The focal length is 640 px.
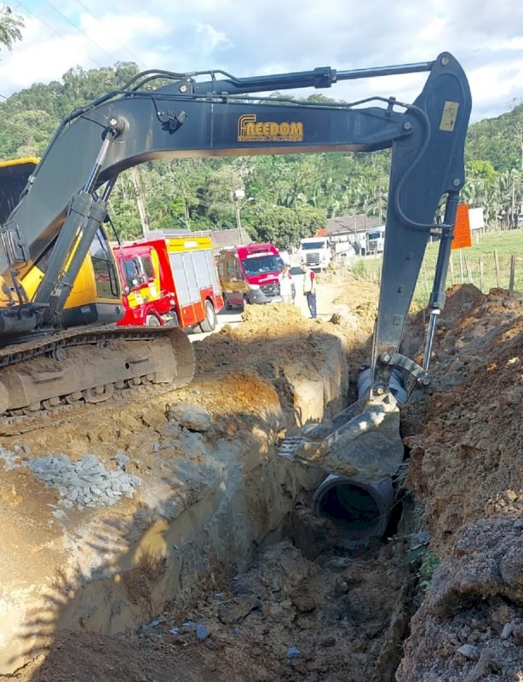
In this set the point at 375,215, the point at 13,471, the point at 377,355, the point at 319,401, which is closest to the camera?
the point at 13,471

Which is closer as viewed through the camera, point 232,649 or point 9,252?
point 232,649

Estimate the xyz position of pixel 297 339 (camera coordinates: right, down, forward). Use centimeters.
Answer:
(73, -3, 1284)

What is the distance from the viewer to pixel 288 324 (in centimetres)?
1470

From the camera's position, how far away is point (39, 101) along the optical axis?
6525 centimetres

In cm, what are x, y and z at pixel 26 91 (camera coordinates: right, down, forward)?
(-2689, -2855, 7294)

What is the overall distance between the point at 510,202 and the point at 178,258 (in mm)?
69128

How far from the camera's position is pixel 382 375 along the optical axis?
6906 mm

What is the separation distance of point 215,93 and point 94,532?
15.1 ft

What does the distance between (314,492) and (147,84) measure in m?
5.65

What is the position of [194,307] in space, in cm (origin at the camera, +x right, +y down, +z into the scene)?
(-187, -94, 1783)

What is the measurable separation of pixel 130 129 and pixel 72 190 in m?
0.94

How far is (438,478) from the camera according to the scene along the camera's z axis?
5.10 meters

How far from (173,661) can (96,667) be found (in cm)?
71

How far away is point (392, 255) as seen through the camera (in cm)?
673

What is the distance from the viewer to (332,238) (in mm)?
56781

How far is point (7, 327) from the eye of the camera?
6.48m

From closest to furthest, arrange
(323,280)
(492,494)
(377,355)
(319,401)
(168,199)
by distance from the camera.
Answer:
(492,494) → (377,355) → (319,401) → (323,280) → (168,199)

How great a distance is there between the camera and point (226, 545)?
6.61m

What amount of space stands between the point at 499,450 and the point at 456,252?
43026mm

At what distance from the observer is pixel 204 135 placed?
688cm

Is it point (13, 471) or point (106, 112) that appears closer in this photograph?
point (13, 471)

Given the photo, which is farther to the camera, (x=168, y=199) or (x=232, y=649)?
(x=168, y=199)
